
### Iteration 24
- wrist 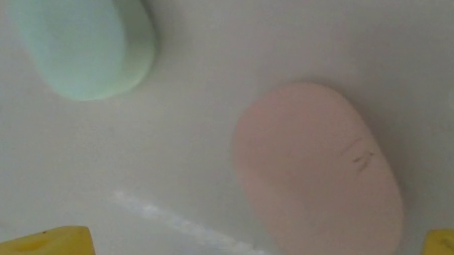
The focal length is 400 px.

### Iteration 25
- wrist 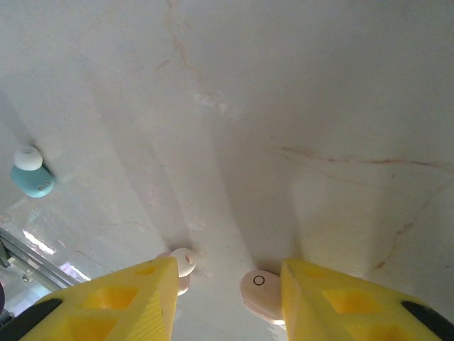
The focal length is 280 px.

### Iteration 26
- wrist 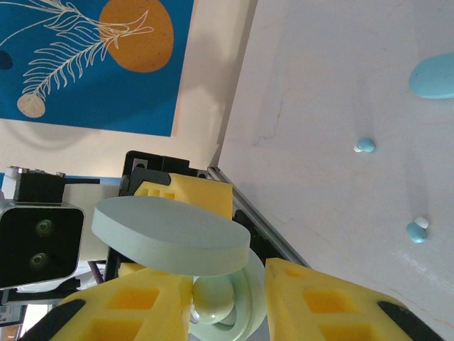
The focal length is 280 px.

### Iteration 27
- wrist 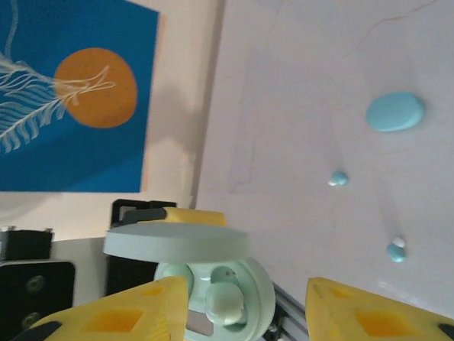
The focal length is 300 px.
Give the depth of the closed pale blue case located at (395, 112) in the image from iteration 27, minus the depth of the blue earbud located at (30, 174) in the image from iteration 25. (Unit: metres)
0.189 m
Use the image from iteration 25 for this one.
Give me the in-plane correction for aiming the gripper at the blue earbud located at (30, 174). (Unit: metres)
0.100 m to the left and 0.008 m up
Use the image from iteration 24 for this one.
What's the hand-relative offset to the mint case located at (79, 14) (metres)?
0.056 m to the left, 0.042 m up and 0.055 m forward
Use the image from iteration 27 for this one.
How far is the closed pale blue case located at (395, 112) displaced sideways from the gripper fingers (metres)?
0.165 m to the right
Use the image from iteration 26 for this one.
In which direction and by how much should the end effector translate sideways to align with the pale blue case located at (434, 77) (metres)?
0.202 m to the right
